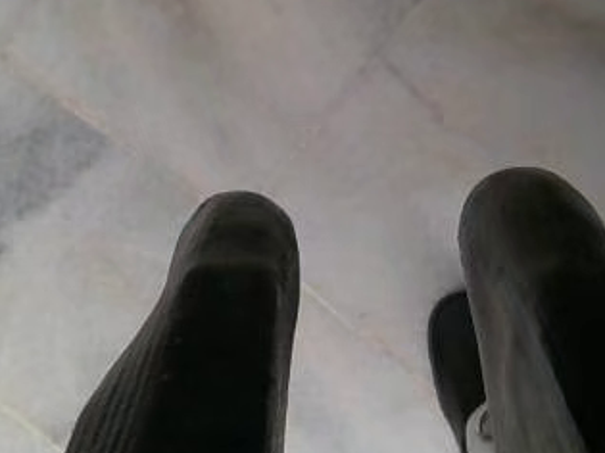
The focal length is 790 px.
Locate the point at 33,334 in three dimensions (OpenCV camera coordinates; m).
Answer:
(-0.238, 0.096, 0.708)

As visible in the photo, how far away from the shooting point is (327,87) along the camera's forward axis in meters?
0.67

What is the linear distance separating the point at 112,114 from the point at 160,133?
4.7cm

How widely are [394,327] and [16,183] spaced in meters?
0.36

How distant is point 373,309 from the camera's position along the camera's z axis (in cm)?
66.4

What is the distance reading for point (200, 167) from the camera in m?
0.68

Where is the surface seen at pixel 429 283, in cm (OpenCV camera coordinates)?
(10.7, 4.8, 65.8)

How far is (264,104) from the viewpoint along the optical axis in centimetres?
67.4

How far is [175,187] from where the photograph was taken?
686mm

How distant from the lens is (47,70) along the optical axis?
2.299ft

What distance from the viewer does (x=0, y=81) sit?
707 mm

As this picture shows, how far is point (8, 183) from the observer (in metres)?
0.71

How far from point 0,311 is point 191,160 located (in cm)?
22.1

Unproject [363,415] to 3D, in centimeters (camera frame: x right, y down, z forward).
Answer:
(5.2, 15.9, 66.7)

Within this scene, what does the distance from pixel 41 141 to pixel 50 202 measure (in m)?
0.06

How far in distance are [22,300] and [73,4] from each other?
0.879ft

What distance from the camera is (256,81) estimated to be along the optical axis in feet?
2.21

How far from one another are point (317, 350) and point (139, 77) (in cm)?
28.4
